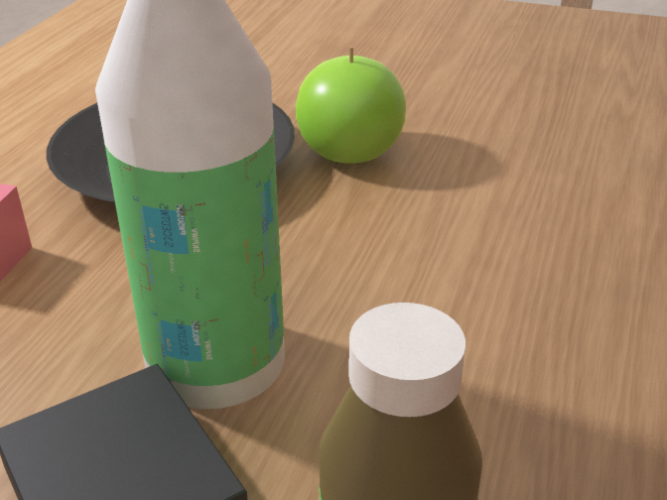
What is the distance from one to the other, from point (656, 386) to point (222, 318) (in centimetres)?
20.8

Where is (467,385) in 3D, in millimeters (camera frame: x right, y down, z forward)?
(64, 65, 416)

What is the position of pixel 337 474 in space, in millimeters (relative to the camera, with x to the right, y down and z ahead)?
(1, 62, 239)

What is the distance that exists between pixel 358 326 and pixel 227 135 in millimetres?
124

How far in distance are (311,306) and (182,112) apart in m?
0.17

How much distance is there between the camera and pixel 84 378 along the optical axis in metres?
0.42

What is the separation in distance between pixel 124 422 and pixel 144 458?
0.076ft

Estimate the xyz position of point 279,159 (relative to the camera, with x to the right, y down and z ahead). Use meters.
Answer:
(-0.034, -0.057, 0.546)

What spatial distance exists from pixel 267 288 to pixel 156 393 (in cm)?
6.7

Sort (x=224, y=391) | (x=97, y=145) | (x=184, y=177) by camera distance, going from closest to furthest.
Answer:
(x=184, y=177), (x=224, y=391), (x=97, y=145)

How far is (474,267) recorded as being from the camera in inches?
19.35

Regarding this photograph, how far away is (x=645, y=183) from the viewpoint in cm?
56.3

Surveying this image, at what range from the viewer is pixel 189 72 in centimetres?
31.3

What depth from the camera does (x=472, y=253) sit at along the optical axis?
502 millimetres

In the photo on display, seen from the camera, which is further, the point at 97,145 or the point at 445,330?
the point at 97,145

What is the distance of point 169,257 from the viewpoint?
35.3 cm

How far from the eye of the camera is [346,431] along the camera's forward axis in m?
0.24

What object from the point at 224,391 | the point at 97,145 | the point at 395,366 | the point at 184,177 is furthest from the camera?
the point at 97,145

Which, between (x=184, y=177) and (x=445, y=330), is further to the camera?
(x=184, y=177)

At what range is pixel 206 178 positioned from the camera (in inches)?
13.04

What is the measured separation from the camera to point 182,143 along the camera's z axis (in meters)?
0.32

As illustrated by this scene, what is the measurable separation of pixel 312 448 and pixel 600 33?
0.53 meters
